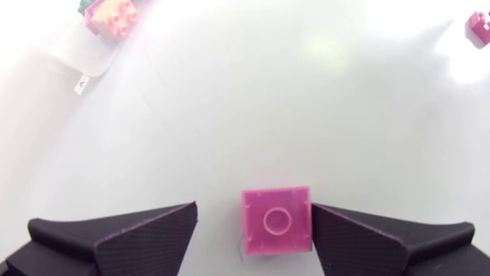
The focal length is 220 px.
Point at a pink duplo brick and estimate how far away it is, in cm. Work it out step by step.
Location: (276, 207)
Edge pixels: (243, 223), (310, 219)
Size in pixels = √((310 − 243)² + (223 − 219)²) = 67 px
Physical size ≈ 3.1 cm
Depth = focal length × physical size / size in pixels = 220 × 3.1 / 67 = 10.2 cm
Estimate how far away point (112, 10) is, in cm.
12.3
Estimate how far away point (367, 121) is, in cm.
12.3
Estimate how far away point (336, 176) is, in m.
0.12
